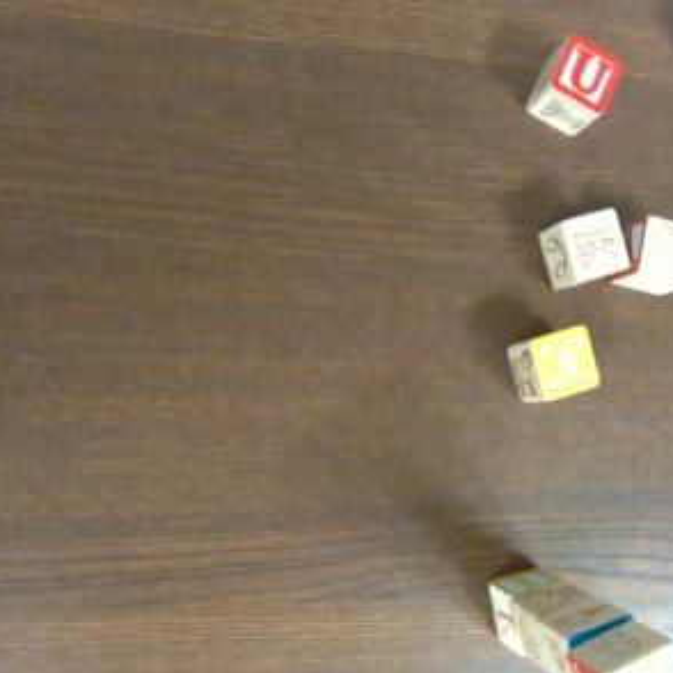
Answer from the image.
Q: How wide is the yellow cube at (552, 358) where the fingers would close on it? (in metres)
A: About 0.038 metres.
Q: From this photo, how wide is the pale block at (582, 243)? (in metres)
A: About 0.038 metres.
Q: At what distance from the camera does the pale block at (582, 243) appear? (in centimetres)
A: About 36.2 centimetres.
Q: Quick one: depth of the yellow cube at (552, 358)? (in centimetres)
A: About 35.6 centimetres.
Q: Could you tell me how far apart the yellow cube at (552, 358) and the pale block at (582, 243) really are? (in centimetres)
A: About 5.9 centimetres.
